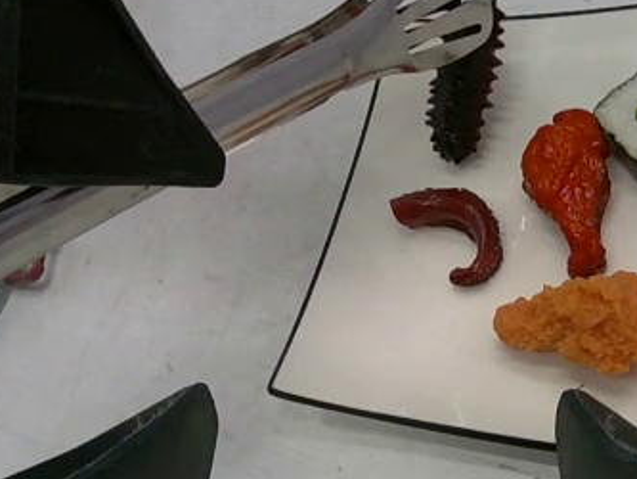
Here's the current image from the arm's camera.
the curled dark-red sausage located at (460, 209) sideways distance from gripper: 2.5 centimetres right
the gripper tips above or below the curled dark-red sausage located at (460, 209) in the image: below
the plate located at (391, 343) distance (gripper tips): 18.7 centimetres
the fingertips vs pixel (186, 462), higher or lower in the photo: higher
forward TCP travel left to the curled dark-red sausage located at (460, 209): 17.3 centimetres
